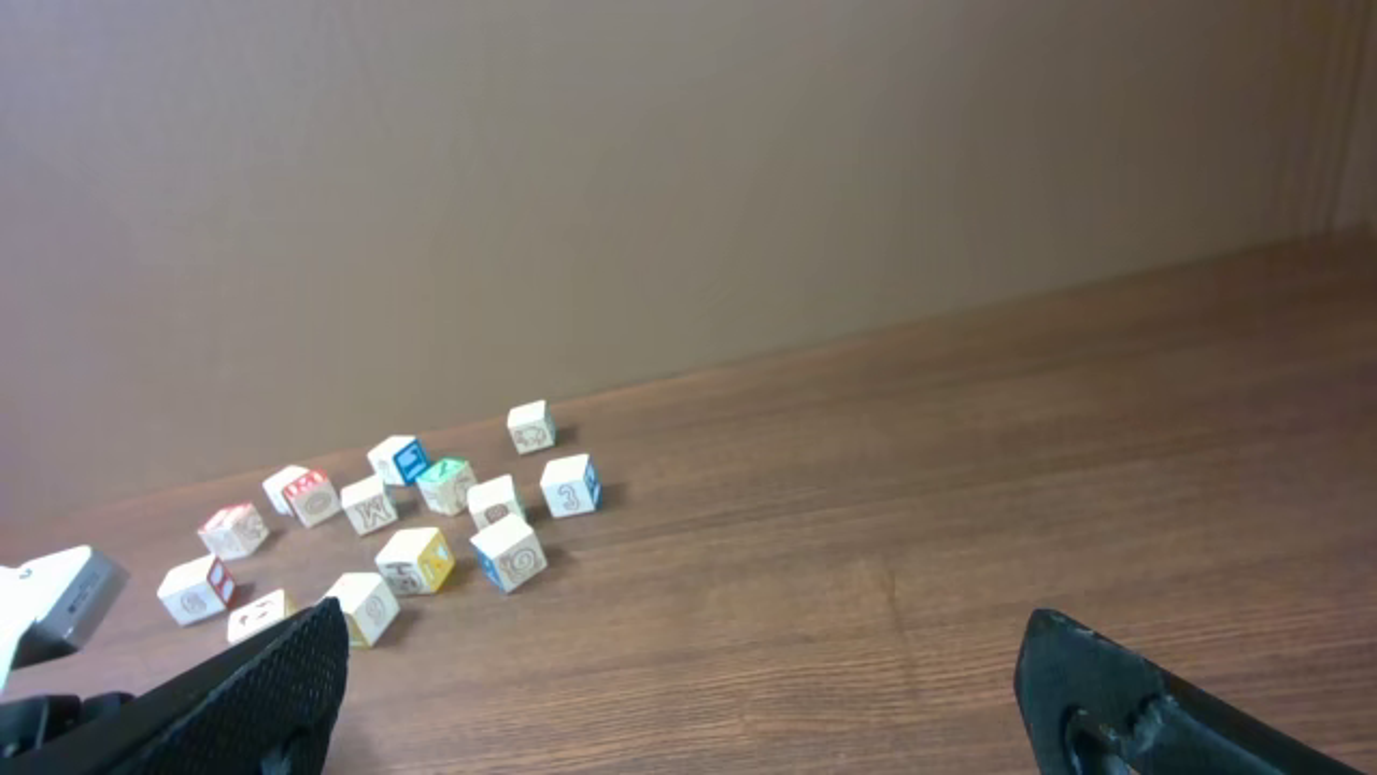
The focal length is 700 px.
The pale figure cube at pixel [504, 541] — depth? A rough figure will do. Say it as you would aloud.
forty-one centimetres
Let's figure out how wide the pale figure cube at pixel [504, 541] is. A rough figure will do. Say it as you would aloud.
four centimetres
